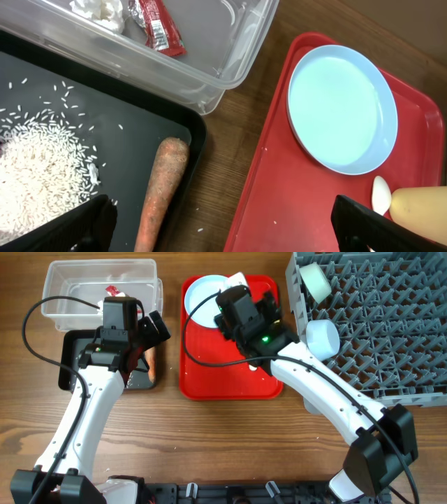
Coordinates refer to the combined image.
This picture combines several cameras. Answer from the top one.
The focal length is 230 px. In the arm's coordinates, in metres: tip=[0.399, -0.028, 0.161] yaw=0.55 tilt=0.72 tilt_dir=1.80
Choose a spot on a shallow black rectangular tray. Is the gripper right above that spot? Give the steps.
Shallow black rectangular tray: at (126, 119)
Where the gripper would land: (182, 188)
Offset right in the picture ≈ -0.066 m
Offset up in the picture ≈ 0.074 m
Picture right, in the arm's axes = (cos(yaw), sin(yaw)) = (cos(0.55), sin(0.55)) = (0.853, 0.523)
Picture up, in the arm's axes = (-sin(yaw), cos(yaw)) = (-0.523, 0.853)
Move = offset right × picture right + offset up × picture up = -0.066 × (0.853, 0.523) + 0.074 × (-0.523, 0.853) = (-0.095, 0.029) m
Goal = tip + move = (0.399, -0.028) + (-0.095, 0.029) = (0.304, 0.001) m
Distance to move = √((-0.095)² + 0.029²) = 0.099 m
Lined up (within 0.02 m)? 0.099 ≥ 0.02, so no
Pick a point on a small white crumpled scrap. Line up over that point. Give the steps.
Small white crumpled scrap: at (98, 10)
Where the gripper would land: (182, 188)
Offset right in the picture ≈ -0.102 m
Offset up in the picture ≈ 0.187 m
Picture right, in the arm's axes = (cos(yaw), sin(yaw)) = (cos(0.55), sin(0.55)) = (0.853, 0.523)
Picture up, in the arm's axes = (-sin(yaw), cos(yaw)) = (-0.523, 0.853)
Move = offset right × picture right + offset up × picture up = -0.102 × (0.853, 0.523) + 0.187 × (-0.523, 0.853) = (-0.185, 0.106) m
Goal = tip + move = (0.399, -0.028) + (-0.185, 0.106) = (0.214, 0.078) m
Distance to move = √((-0.185)² + 0.106²) = 0.213 m
Lined up before the move (within 0.02 m)? 0.213 ≥ 0.02, so no
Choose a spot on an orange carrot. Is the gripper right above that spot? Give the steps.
Orange carrot: at (162, 189)
Where the gripper would land: (182, 188)
Offset right in the picture ≈ -0.022 m
Offset up in the picture ≈ -0.001 m
Picture right, in the arm's axes = (cos(yaw), sin(yaw)) = (cos(0.55), sin(0.55)) = (0.853, 0.523)
Picture up, in the arm's axes = (-sin(yaw), cos(yaw)) = (-0.523, 0.853)
Move = offset right × picture right + offset up × picture up = -0.022 × (0.853, 0.523) + (-0.001) × (-0.523, 0.853) = (-0.018, -0.012) m
Goal = tip + move = (0.399, -0.028) + (-0.018, -0.012) = (0.381, -0.040) m
Distance to move = √((-0.018)² + (-0.012)²) = 0.022 m
Lined up (within 0.02 m)? 0.022 ≥ 0.02, so no
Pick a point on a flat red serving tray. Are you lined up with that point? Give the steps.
Flat red serving tray: at (279, 203)
Where the gripper would land: (182, 188)
Offset right in the picture ≈ 0.123 m
Offset up in the picture ≈ -0.020 m
Picture right, in the arm's axes = (cos(yaw), sin(yaw)) = (cos(0.55), sin(0.55)) = (0.853, 0.523)
Picture up, in the arm's axes = (-sin(yaw), cos(yaw)) = (-0.523, 0.853)
Move = offset right × picture right + offset up × picture up = 0.123 × (0.853, 0.523) + (-0.020) × (-0.523, 0.853) = (0.115, 0.047) m
Goal = tip + move = (0.399, -0.028) + (0.115, 0.047) = (0.514, 0.019) m
Distance to move = √(0.115² + 0.047²) = 0.124 m
Lined up (within 0.02 m)? 0.124 ≥ 0.02, so no
